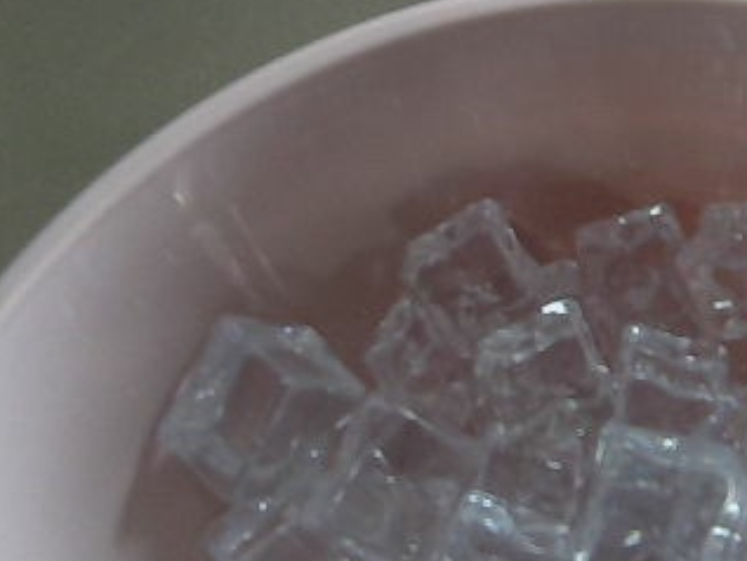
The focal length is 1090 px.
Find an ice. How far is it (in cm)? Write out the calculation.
Pixel: (267, 397)
Endpoints: (214, 489), (308, 329)
Size in pixels = √((308 − 214)² + (489 − 329)²) = 186 px
Actual size ≈ 3.1 cm
Depth = focal length × actual size ÷ size in pixels = 1090 × 3.1 ÷ 186 = 18.2 cm
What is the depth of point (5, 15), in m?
0.240
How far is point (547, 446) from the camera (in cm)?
18.2
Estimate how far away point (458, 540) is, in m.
0.178
